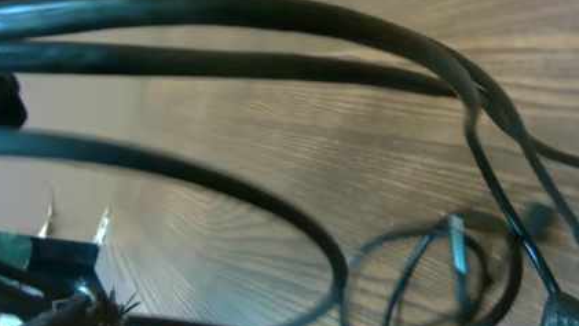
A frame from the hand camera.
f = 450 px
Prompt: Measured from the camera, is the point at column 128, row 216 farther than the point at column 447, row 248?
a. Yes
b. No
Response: a

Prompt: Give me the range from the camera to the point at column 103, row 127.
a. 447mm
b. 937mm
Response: b

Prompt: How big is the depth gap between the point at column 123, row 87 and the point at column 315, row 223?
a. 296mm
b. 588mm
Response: b

